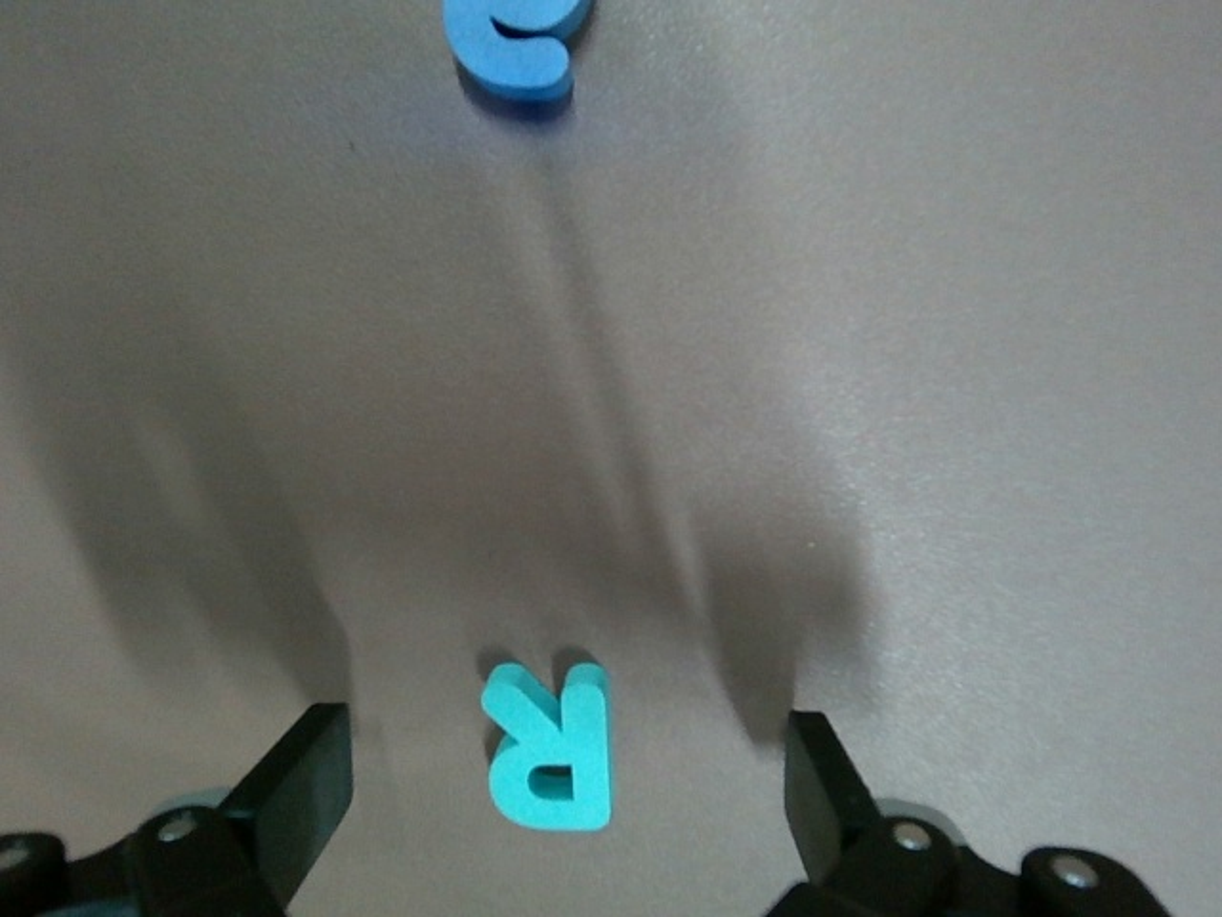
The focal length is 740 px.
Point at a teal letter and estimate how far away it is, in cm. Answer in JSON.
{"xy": [548, 774], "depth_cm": 15.4}
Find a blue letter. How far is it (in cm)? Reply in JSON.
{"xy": [506, 42], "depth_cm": 12.2}
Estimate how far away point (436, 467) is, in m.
0.145
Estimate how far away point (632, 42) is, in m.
0.128
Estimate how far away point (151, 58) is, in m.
0.133
